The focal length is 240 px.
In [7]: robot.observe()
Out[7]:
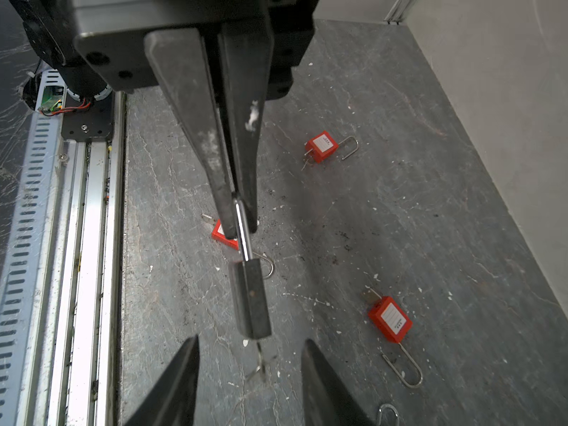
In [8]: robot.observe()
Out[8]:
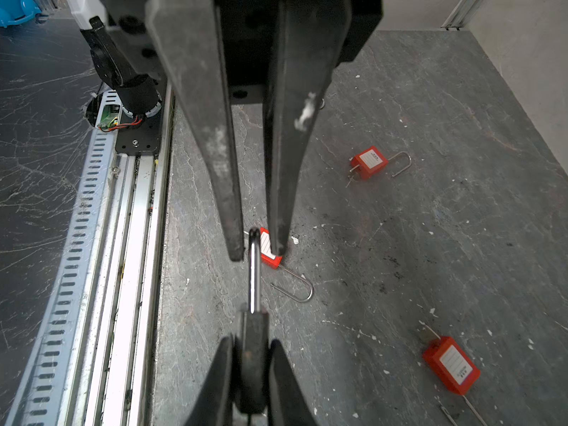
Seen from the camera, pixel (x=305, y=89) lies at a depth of 8 cm.
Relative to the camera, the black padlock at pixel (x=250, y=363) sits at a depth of 8 cm.
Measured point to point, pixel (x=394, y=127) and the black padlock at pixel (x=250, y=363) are 51 cm apart.
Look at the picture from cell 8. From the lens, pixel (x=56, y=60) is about 42 cm away.
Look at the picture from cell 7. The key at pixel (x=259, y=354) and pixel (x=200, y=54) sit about 32 cm from each other.
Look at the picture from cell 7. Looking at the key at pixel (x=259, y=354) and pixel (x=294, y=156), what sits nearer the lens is the key at pixel (x=259, y=354).
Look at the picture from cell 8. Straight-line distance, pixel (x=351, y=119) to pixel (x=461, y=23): 47 cm.
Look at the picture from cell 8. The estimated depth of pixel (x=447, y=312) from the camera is 37 cm.
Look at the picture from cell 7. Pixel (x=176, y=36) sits 8 cm from the camera.
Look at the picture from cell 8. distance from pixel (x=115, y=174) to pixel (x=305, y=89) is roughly 39 cm
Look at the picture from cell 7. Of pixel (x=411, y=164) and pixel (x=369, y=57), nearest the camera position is pixel (x=411, y=164).
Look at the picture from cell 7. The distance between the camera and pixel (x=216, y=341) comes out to 30 cm.
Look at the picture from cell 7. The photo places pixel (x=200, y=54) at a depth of 8 cm.
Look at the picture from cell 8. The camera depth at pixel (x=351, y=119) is 48 cm.
